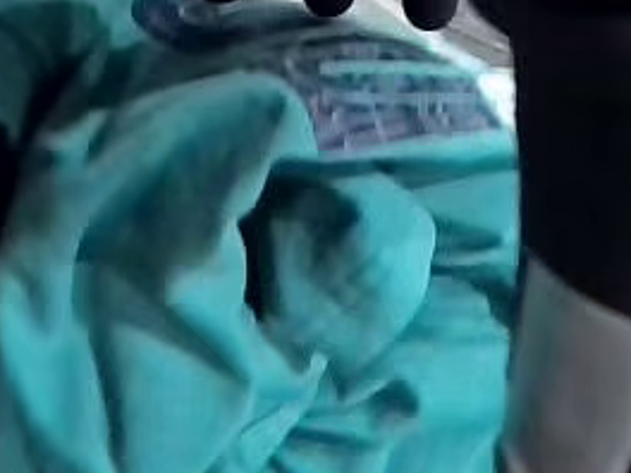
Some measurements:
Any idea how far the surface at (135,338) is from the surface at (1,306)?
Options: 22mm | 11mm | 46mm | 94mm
22mm
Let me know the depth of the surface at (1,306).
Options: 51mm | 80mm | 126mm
126mm
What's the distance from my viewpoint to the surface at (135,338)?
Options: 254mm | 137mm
137mm
